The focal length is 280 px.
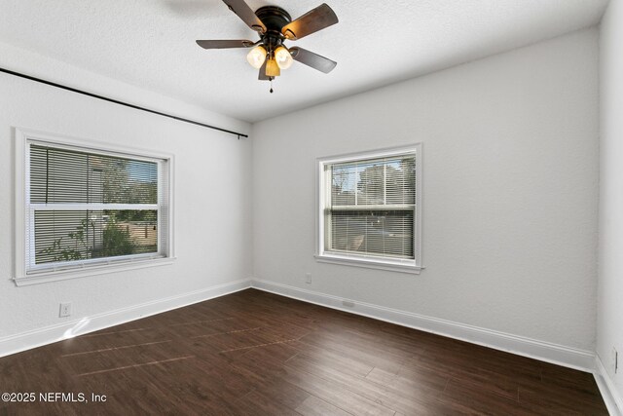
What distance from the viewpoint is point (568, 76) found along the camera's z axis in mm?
2232

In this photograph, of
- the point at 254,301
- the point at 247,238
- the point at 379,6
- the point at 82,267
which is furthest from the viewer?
the point at 247,238

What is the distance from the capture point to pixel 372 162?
3438mm

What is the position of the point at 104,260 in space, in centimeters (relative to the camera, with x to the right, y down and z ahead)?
(-232, 59, 312)

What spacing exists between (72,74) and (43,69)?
0.71ft

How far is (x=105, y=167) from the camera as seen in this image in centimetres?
313

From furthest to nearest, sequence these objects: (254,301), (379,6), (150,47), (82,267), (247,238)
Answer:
(247,238), (254,301), (82,267), (150,47), (379,6)

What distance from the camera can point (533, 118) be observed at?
2.37 meters

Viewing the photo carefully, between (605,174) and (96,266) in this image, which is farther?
(96,266)

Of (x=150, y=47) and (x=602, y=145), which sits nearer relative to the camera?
(x=602, y=145)

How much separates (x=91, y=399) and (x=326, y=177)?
313cm

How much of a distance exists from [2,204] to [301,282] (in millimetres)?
3178

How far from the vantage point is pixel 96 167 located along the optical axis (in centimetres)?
307

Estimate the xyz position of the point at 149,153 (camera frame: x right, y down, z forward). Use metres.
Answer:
(-1.98, -0.66, 3.39)

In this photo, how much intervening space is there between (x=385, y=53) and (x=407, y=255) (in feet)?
6.88

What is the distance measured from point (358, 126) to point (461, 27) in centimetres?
145

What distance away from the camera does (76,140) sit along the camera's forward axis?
9.24 ft

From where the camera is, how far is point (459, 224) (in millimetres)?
2730

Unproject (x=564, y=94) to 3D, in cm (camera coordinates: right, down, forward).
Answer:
(204, -91, 224)

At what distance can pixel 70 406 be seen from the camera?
5.86 feet

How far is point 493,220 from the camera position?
8.39 feet

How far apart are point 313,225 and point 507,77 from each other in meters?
2.62

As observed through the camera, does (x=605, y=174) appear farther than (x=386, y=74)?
No
